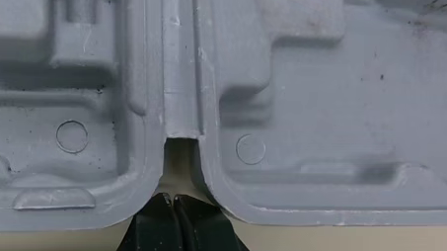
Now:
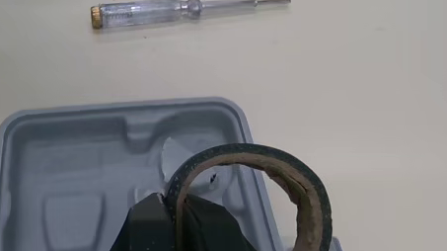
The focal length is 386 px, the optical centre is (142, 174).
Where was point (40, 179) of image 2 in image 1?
out of view
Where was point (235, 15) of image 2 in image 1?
out of view
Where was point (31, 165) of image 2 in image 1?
out of view
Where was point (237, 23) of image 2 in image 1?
out of view
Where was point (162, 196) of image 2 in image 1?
on the gripper
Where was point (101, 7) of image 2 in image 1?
out of view
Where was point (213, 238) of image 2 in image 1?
on the gripper
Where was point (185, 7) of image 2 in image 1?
out of view
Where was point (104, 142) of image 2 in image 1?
out of view
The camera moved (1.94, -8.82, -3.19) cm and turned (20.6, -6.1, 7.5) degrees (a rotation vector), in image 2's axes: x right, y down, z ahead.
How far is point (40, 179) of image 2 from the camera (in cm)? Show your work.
In image 1: out of view, so can't triangulate
Depth by eye ≈ 18.4 cm
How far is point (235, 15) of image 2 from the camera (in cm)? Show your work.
In image 1: out of view, so can't triangulate
Depth by eye ≈ 24.7 cm
